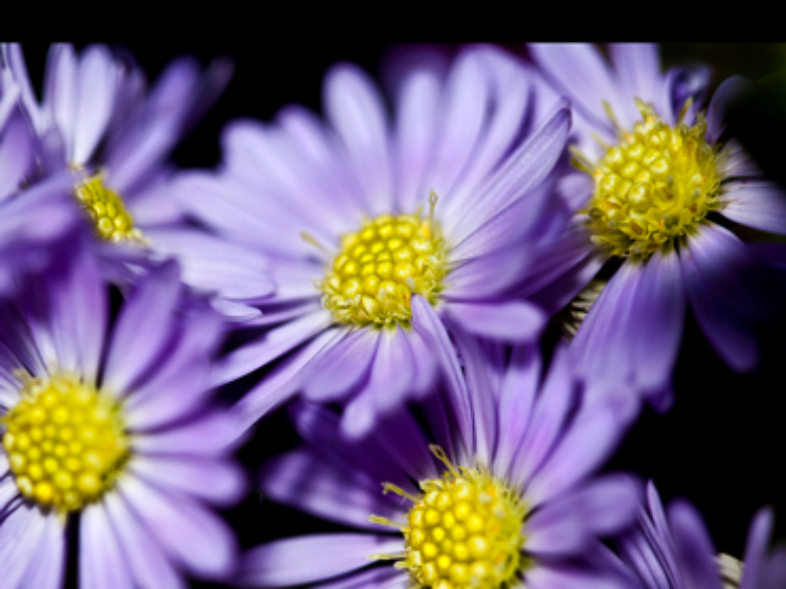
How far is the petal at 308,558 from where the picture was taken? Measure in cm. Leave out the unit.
9
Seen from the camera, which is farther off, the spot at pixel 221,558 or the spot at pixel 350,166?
spot at pixel 350,166
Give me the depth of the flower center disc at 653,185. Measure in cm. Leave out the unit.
9
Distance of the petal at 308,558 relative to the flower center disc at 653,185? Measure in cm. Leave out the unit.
3
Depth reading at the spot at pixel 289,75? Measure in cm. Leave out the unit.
11
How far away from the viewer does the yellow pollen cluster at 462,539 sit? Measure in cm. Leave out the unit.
9
